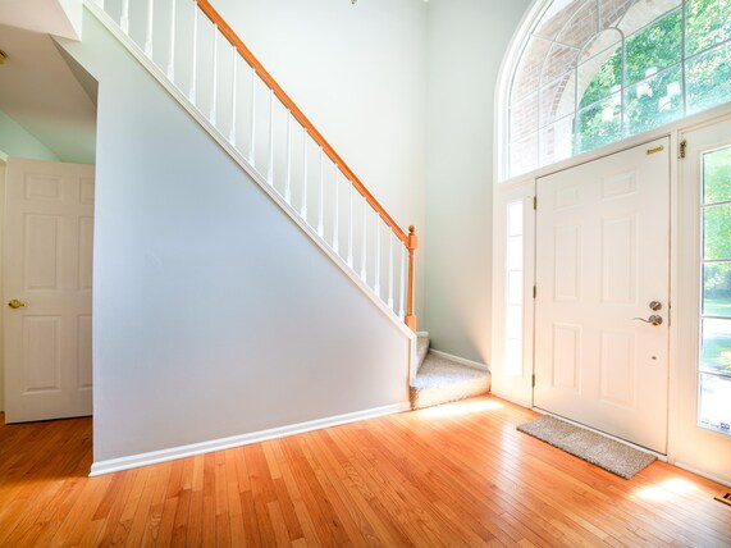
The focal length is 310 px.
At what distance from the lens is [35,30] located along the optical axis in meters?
1.78

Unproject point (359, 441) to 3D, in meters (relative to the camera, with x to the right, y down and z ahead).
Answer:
(-0.05, 1.25, 2.35)

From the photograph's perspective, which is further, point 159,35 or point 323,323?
point 159,35

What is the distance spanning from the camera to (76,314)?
276cm

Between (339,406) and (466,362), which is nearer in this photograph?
(339,406)

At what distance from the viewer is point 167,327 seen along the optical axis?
2087mm

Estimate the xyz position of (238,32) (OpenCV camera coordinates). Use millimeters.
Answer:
(-1351, -2579, 3371)

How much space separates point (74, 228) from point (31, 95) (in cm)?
102

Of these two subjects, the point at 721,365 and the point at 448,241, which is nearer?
the point at 721,365

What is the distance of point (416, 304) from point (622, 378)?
239 centimetres

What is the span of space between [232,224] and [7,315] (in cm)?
213

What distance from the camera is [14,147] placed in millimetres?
2842

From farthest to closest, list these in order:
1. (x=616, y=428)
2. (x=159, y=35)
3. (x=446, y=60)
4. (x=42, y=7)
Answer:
(x=446, y=60), (x=159, y=35), (x=616, y=428), (x=42, y=7)

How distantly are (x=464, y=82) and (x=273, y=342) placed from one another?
11.8 feet

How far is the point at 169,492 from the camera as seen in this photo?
1.79 m

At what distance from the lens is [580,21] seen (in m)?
2.70

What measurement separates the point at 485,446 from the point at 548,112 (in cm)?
296

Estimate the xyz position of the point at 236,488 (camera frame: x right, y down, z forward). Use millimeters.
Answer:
(-744, 1238, 1821)

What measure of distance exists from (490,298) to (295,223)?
7.10 feet

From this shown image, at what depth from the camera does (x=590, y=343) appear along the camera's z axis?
8.14ft

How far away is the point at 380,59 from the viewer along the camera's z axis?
160 inches

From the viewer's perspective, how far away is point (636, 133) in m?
2.24

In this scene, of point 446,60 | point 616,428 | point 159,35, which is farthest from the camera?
point 446,60
